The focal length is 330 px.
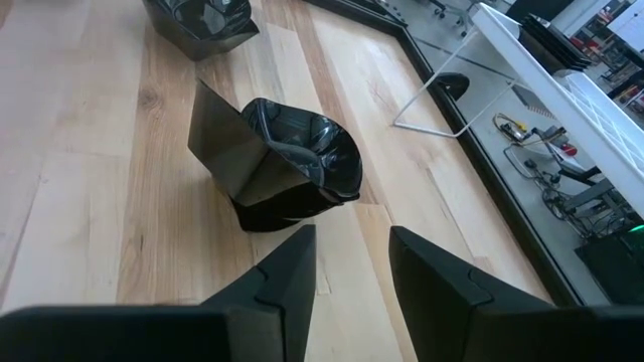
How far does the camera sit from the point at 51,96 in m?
0.222

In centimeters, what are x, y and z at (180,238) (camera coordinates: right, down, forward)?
(-9.0, 3.6, 20.6)

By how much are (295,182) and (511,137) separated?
3676mm

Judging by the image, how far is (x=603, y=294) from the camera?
7.312 ft

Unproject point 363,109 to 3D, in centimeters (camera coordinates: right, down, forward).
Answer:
(5.1, -9.1, 40.5)

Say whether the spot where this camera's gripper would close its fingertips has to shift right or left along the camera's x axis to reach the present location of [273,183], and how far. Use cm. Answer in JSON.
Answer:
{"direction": "left", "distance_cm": 3.7}

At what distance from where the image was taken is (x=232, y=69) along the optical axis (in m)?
0.331

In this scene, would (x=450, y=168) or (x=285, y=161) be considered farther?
(x=450, y=168)

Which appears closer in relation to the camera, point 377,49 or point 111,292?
point 111,292

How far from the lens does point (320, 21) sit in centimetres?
50.1

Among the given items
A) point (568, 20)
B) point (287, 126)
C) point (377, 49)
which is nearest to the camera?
point (287, 126)

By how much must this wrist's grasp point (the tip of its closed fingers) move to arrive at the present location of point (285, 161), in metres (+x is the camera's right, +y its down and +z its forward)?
(-0.029, -0.029, 0.050)

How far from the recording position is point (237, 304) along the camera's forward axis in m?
0.058

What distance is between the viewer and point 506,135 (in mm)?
3239

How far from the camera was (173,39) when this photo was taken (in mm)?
303

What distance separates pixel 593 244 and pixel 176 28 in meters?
3.009

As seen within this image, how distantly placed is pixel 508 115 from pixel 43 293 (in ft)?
13.389

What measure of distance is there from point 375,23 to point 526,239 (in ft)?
1.421

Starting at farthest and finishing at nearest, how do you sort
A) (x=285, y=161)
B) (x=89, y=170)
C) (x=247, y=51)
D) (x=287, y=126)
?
(x=247, y=51) > (x=287, y=126) > (x=89, y=170) > (x=285, y=161)

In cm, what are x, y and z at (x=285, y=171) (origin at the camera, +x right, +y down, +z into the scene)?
(-1.9, -0.5, 16.5)

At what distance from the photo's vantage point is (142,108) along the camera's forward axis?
25.1 centimetres

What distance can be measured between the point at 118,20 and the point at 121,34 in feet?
0.065

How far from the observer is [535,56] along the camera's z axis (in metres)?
0.307

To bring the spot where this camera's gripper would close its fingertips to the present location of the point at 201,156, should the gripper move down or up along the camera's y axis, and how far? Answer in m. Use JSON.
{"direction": "up", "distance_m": 0.033}

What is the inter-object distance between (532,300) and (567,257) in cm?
286.7

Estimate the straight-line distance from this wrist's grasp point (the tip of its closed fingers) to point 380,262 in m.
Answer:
0.174

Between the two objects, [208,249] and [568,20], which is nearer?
[208,249]
